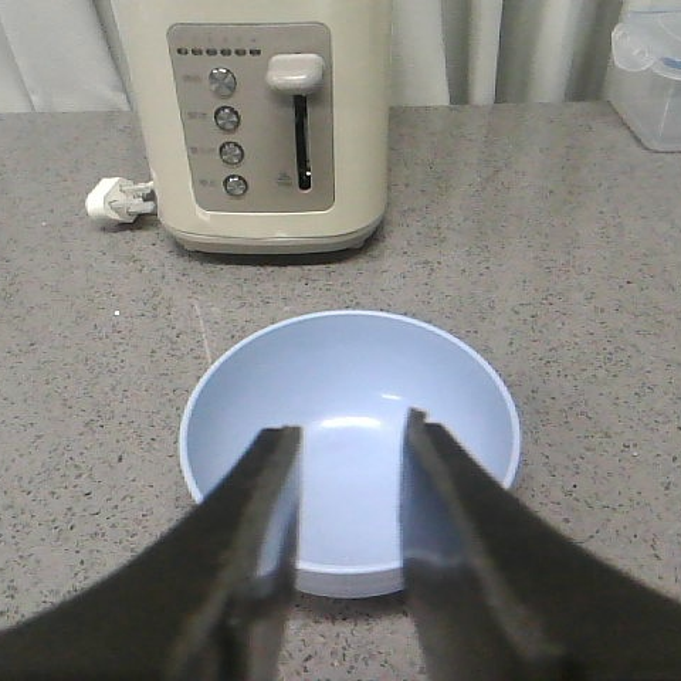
Switching this landscape shot to portrait by rotating it 90 degrees to the left, is the toaster below or above the white plug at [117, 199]?

above

If you nudge a selection box from the white plug to the toaster on this image using arrow keys, do you press left or right?

right

